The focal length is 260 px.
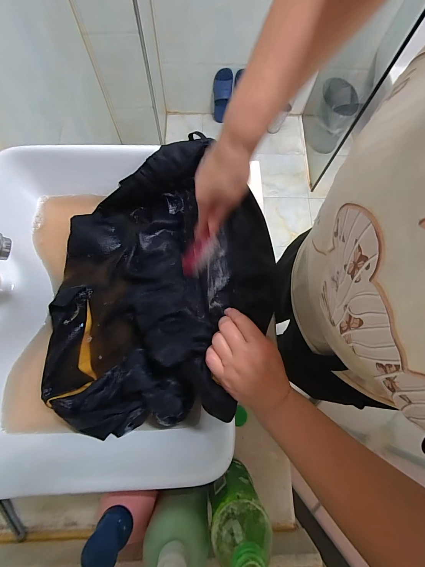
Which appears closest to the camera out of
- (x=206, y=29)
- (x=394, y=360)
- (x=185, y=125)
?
(x=394, y=360)

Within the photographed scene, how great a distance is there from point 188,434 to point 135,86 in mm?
1383

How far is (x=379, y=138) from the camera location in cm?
14.4

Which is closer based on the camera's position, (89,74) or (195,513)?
(195,513)

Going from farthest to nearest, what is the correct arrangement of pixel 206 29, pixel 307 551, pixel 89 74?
pixel 206 29, pixel 89 74, pixel 307 551

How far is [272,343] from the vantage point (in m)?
0.286

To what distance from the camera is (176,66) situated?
4.357 feet

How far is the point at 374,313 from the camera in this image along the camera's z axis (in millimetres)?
153

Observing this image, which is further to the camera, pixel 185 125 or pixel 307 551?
pixel 185 125

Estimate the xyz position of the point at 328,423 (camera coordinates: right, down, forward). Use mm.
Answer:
(124, 151, 281)

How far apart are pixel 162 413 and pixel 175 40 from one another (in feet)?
5.196

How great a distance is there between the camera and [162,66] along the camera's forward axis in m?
1.312

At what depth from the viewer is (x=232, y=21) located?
1172 millimetres

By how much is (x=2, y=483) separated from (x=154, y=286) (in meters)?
0.282

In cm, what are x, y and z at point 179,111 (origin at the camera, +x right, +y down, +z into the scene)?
(-19.6, -102.9, 155.9)

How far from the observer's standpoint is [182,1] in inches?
43.46

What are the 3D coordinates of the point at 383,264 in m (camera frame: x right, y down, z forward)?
(0.095, -0.010, 0.145)

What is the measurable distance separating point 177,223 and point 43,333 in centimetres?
27.9

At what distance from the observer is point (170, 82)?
138.7 cm

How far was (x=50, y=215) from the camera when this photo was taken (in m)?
0.468

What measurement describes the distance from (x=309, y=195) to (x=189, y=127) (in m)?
0.825

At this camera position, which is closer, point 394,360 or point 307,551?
point 394,360

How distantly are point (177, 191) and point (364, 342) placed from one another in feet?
1.310
